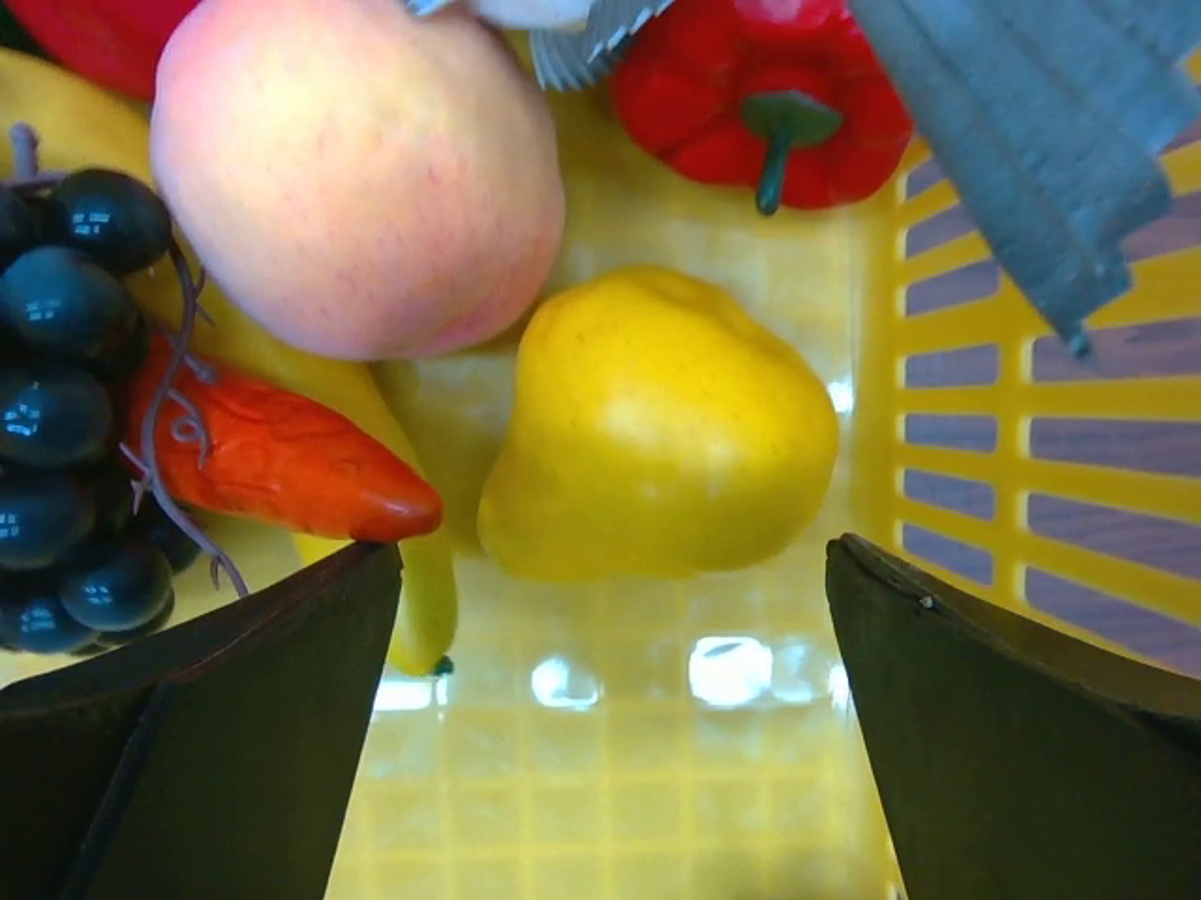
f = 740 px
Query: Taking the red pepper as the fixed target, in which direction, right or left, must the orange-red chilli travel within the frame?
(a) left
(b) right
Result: b
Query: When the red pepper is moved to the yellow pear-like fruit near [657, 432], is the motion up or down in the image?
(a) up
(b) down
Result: b
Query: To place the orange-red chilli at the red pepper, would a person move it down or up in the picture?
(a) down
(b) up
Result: b
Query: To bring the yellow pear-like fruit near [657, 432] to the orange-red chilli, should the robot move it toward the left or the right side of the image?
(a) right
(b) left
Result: b
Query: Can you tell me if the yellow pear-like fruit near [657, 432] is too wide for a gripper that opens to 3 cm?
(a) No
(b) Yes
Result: b
